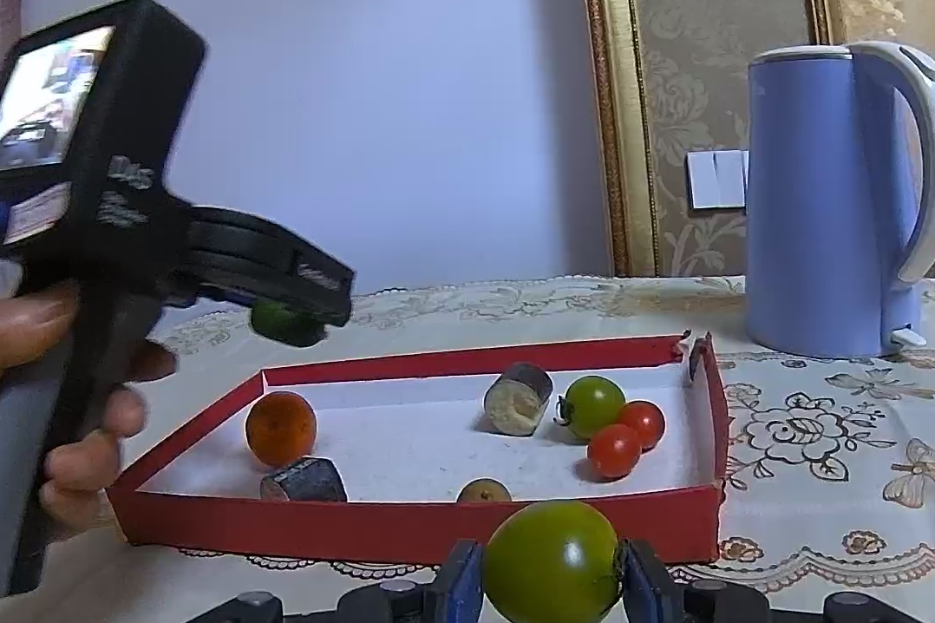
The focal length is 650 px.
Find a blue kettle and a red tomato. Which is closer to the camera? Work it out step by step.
Blue kettle: at (841, 245), depth ≈ 42.7 cm
Red tomato: at (614, 449), depth ≈ 31.8 cm
Depths: 31.8 < 42.7
Answer: red tomato
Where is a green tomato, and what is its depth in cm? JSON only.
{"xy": [547, 563], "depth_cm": 13.1}
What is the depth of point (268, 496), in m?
0.29
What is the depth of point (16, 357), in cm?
14.6
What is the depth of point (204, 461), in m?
0.38
